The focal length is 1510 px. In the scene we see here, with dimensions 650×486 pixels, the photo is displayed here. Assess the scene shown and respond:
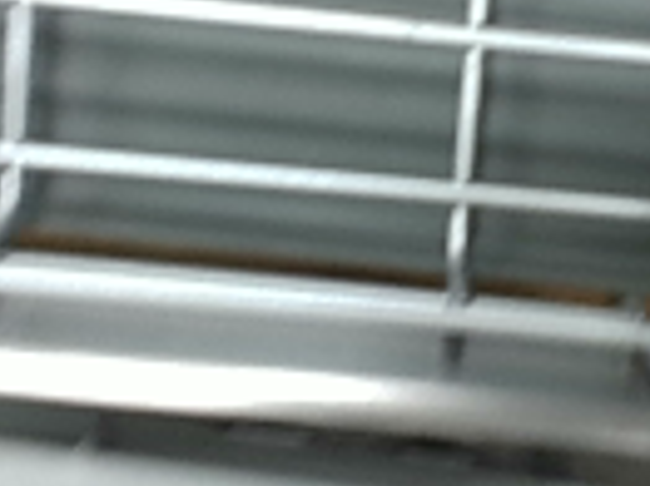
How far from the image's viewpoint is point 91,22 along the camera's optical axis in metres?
0.29

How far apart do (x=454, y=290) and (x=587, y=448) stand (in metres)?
0.06

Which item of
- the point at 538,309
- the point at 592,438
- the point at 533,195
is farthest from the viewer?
the point at 533,195

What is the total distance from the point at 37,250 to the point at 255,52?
58mm

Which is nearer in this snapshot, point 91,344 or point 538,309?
point 91,344

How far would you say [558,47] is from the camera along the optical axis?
284 mm

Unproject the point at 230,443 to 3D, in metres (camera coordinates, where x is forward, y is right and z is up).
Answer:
(0.230, -0.014, -0.030)

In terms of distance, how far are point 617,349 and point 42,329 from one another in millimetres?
94

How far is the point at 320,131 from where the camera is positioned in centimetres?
29.7

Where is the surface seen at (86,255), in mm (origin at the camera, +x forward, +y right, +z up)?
(302, -46, -2)

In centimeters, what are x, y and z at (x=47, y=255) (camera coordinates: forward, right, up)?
(28.2, -5.0, -0.2)

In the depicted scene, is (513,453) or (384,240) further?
(384,240)

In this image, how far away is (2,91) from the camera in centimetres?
29.9

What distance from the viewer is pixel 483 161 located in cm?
29.4

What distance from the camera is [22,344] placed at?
224 millimetres

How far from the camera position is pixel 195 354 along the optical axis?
0.23m

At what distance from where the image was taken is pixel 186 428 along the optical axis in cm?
23.1

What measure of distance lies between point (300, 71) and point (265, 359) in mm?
84

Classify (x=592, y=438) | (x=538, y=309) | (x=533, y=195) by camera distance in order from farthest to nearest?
(x=533, y=195) → (x=538, y=309) → (x=592, y=438)

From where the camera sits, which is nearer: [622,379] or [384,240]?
[622,379]

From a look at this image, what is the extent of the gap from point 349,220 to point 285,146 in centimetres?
1.9

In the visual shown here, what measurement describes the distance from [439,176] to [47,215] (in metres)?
0.08

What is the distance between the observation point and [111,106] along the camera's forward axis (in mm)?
298
